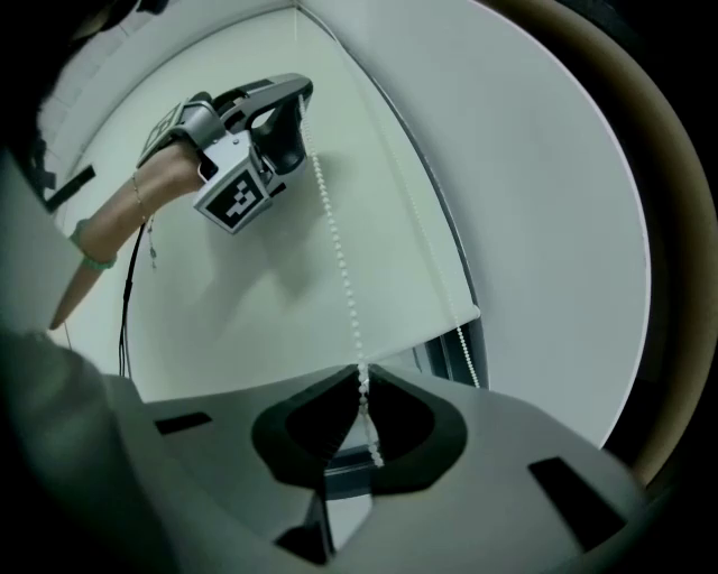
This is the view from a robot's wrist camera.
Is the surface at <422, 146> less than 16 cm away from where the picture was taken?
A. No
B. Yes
A

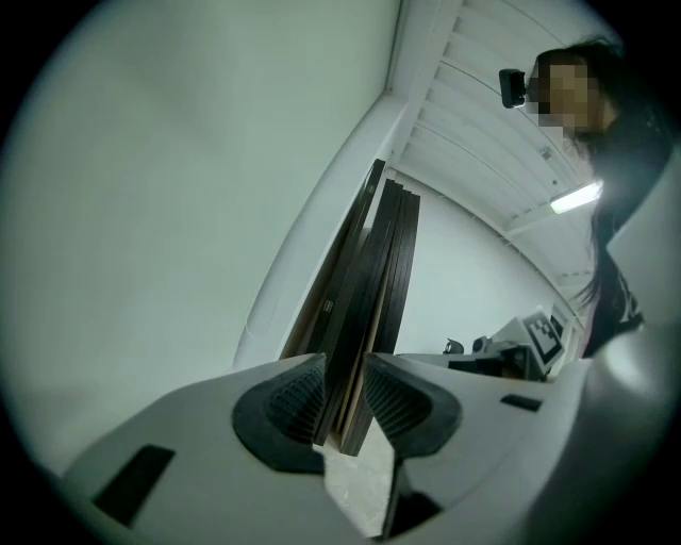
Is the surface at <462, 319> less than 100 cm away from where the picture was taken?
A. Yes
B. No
B

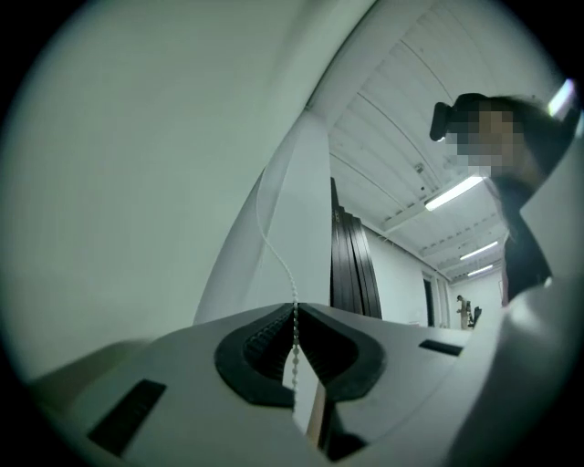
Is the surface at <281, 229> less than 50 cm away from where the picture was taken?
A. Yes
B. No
A

